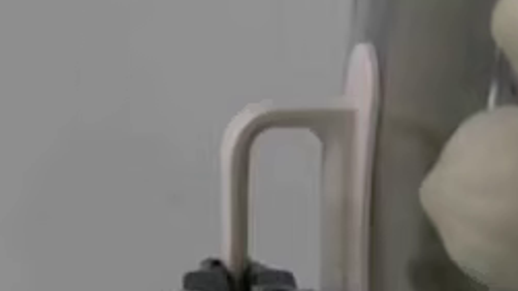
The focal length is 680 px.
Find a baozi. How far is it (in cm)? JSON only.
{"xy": [498, 190], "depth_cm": 25.8}
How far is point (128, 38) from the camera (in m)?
0.541
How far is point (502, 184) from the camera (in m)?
0.258
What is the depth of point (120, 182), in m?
0.558
